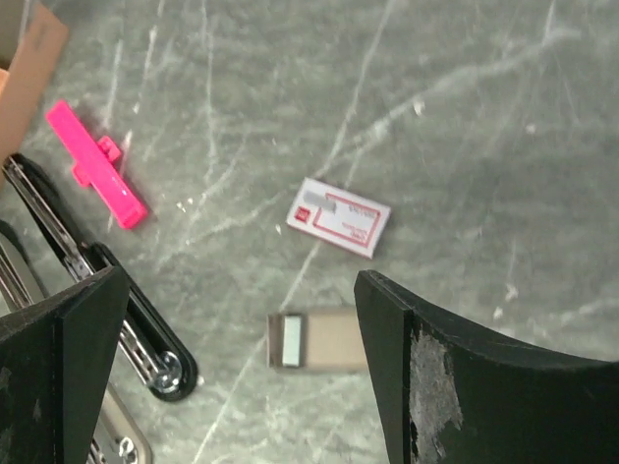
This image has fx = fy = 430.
1. In gripper-forward terms, how far away is the stapler at x=161, y=360 from the tips in inches? Number only.
1.9
2. Determine the left-right offset of the stapler at x=161, y=360 from the fingertips. Answer in inches. Number only. Count left as positive.
2.7
